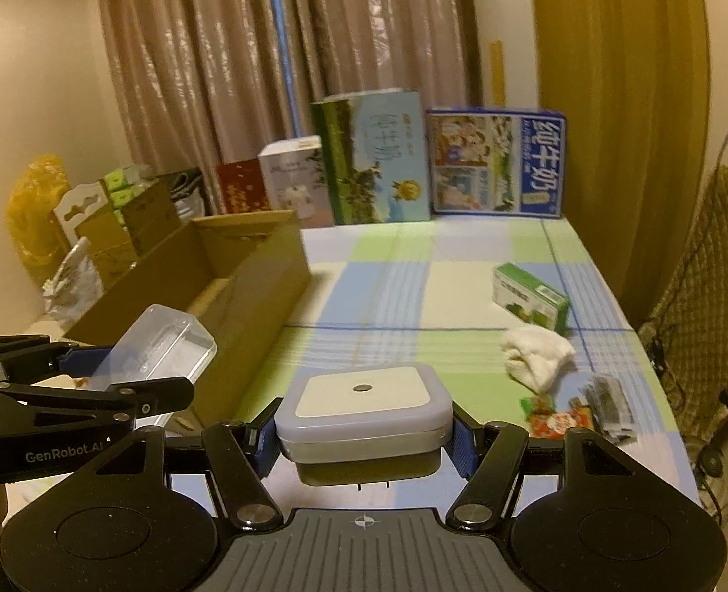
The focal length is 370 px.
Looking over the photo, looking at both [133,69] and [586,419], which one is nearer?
[586,419]

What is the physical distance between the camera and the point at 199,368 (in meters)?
0.204

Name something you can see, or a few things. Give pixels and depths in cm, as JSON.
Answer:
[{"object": "white night-light", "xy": [362, 410], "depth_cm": 10.8}]

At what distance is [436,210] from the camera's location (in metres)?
0.780

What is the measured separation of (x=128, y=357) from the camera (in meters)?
0.197

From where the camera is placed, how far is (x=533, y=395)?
14.58 inches

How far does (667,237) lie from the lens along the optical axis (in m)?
0.770

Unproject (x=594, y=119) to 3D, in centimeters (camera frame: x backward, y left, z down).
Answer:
(-65.3, -52.1, -41.0)

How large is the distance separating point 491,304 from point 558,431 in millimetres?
238

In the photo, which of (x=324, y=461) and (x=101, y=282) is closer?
(x=324, y=461)

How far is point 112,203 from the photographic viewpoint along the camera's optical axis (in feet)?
4.434

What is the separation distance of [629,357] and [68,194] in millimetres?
1891

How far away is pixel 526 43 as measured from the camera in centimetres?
65.1

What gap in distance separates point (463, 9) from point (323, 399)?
166.1 cm

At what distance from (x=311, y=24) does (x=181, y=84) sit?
0.705m

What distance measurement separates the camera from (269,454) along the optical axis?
102 millimetres

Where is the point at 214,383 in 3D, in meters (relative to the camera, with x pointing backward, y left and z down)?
(-0.367, 0.162, 0.093)

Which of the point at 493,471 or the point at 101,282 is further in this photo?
the point at 101,282
